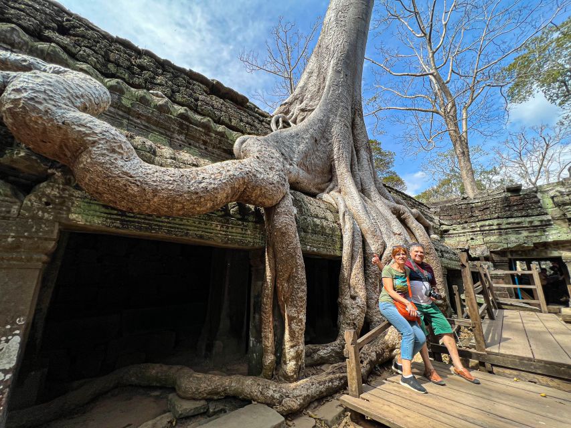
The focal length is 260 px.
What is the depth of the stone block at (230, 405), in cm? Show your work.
Endpoints: (207, 409), (250, 402)
Actual size ≈ 34.9 cm
Apparent size = √((250 − 207)² + (409 − 402)²) = 44 px
Depth = focal length × actual size ÷ apparent size = 260 × 34.9 ÷ 44 = 206.2 cm
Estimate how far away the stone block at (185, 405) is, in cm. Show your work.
Endpoints: (168, 400), (208, 408)
Actual size ≈ 32.6 cm
Apparent size = √((208 − 168)² + (408 − 400)²) = 41 px
Depth = focal length × actual size ÷ apparent size = 260 × 32.6 ÷ 41 = 206.7 cm
